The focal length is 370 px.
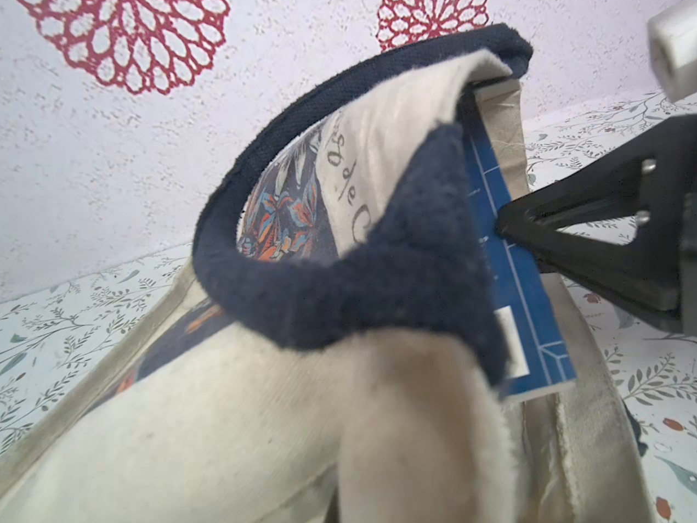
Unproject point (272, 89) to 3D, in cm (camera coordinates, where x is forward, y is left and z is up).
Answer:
(51.0, 9.9, 21.6)

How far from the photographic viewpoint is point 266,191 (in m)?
0.220

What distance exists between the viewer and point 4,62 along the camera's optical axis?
446 mm

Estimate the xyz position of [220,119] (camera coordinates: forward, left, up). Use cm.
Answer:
(51.6, 16.7, 17.8)

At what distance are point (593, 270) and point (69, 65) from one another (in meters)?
0.565

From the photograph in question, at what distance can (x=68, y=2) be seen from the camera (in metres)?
0.432

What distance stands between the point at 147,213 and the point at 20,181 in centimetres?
13.6

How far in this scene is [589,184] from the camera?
0.466 feet

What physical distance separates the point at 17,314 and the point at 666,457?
65.9cm

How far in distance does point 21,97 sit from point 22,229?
15.9 cm

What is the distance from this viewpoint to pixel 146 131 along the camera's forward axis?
1.656 ft

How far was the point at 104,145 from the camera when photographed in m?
0.502

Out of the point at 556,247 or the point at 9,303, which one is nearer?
the point at 556,247

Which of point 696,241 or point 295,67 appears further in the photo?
point 295,67

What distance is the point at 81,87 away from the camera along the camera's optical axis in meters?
0.470

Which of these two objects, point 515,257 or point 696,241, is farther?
point 515,257

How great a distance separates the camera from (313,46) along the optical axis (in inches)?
19.40
